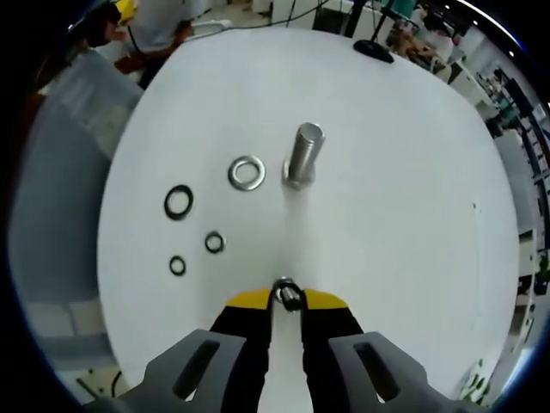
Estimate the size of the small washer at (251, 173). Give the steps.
Real size ≈ 3.6 cm
Opposite edges: (228, 173), (265, 173)
Size in pixels = 265 - 228 = 37 px
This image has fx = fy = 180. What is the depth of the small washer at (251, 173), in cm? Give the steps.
Distance = focal length × real size / size in pixels = 180 × 3.6 / 37 = 17.5 cm
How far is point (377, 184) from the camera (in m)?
0.176
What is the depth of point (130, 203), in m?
0.152
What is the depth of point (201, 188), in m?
0.162
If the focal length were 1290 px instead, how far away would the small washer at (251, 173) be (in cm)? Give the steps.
Distance = focal length × real size / size in pixels = 1290 × 3.6 / 37 = 125.5 cm
